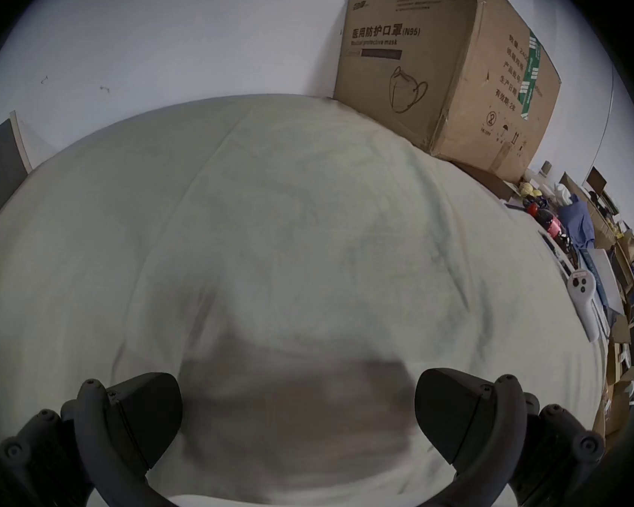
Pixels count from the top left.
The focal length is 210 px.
The z-distance from the camera to pixel [193, 199] is one hundred forty-seven millimetres.
Looking through the camera, pixel [254, 324] is about ninety-two millimetres away.
Of pixel [350, 235] and pixel [338, 422], the shallower in depth is pixel [338, 422].
The estimated depth of pixel [457, 286] from the camera is one hundred thirty-one millimetres.
Pixel [157, 241] lies at roughly one hundred fourteen millimetres from the camera.
Straight-line distance, pixel [457, 286] to pixel [350, 235]: eighty-six millimetres.
Taking depth into account, pixel [338, 422] and pixel [193, 199] are one hundred seventy-four millimetres apart.
